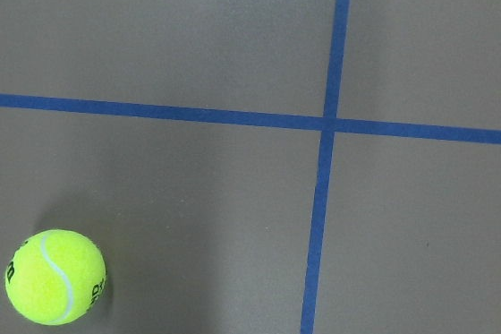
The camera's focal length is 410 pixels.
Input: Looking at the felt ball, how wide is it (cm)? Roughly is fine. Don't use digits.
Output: six centimetres
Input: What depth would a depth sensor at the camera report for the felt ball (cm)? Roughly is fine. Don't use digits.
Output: twenty-eight centimetres
